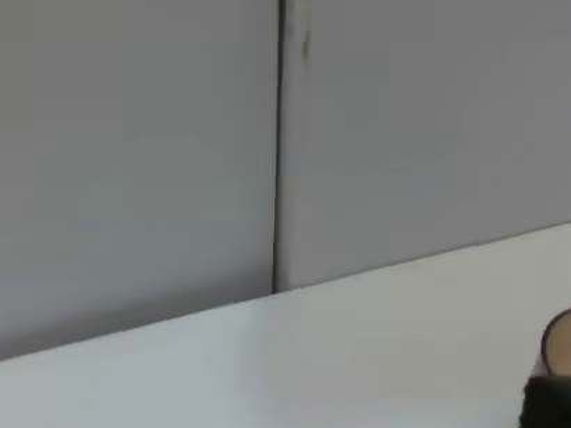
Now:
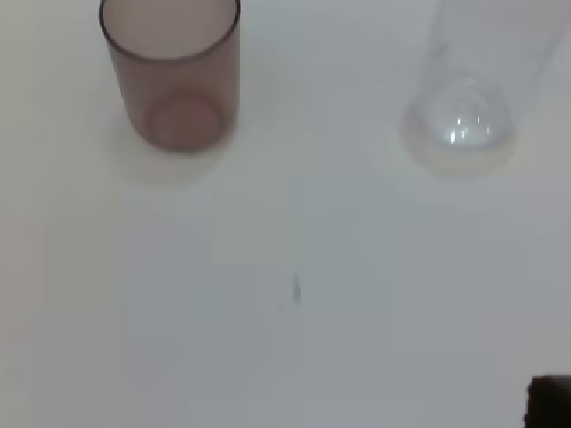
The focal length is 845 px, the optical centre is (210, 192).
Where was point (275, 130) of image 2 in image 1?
out of view
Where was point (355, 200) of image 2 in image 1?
out of view
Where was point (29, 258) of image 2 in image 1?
out of view
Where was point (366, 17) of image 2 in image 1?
out of view
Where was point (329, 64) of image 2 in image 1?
out of view
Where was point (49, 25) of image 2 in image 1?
out of view
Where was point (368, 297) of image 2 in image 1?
out of view
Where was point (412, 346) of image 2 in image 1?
out of view
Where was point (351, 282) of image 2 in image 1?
out of view
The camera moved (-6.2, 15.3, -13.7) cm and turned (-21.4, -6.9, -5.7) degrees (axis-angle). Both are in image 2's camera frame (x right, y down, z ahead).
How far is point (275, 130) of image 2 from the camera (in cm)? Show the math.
Match in image 1: out of view, so can't triangulate
Estimated depth ~ 47.5 cm
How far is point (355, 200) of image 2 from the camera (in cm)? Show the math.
Match in image 1: out of view, so can't triangulate
Estimated depth ~ 44.6 cm
